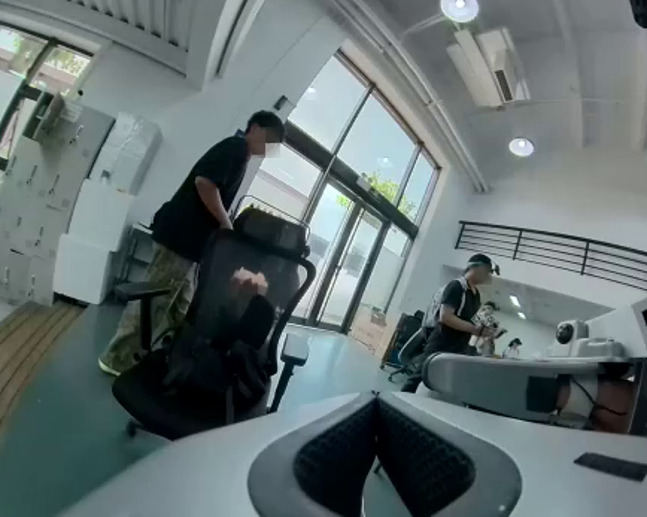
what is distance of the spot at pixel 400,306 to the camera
It's about 457 centimetres away.
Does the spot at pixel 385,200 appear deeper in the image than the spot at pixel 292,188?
yes
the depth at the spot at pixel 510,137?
I'd estimate 388 centimetres.
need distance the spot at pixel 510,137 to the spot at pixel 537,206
Estimated: 178 centimetres.
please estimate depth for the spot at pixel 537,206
I'd say 367 centimetres.
